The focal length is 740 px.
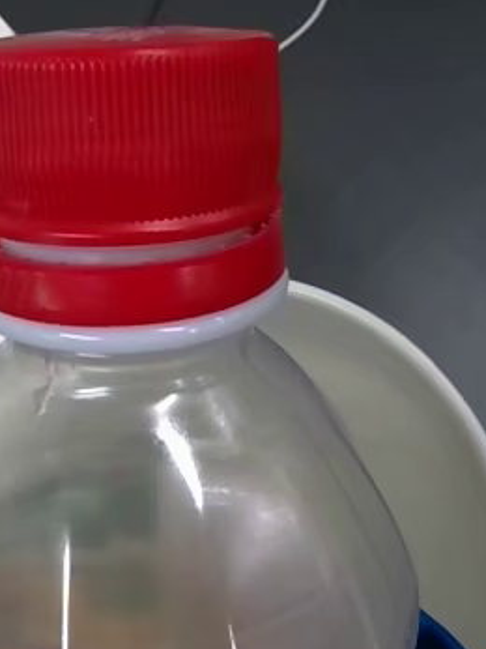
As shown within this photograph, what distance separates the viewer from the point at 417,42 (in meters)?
1.431

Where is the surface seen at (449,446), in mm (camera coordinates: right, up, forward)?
(76, -46, 283)

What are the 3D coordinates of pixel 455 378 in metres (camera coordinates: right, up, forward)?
(0.335, -0.088, 1.215)

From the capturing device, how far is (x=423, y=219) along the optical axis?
131.1 centimetres

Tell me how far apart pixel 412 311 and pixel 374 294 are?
6.7 cm

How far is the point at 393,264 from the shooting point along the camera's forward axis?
1290 millimetres

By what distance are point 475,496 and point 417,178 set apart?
3.719 feet

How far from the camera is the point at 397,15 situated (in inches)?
57.31

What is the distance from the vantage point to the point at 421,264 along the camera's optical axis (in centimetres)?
128.4

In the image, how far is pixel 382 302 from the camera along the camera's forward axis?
127.1 centimetres

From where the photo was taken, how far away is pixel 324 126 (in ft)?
4.580

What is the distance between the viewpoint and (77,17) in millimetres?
1563

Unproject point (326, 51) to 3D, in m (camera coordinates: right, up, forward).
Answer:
(0.156, 0.522, 1.449)

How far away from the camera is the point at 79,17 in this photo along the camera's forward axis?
5.124ft
